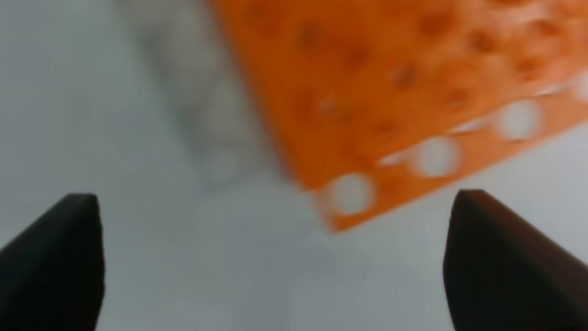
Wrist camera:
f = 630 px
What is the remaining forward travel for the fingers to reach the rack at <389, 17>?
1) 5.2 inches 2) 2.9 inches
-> 1) 5.2 inches
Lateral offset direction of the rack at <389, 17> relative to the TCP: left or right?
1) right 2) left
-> 1) right
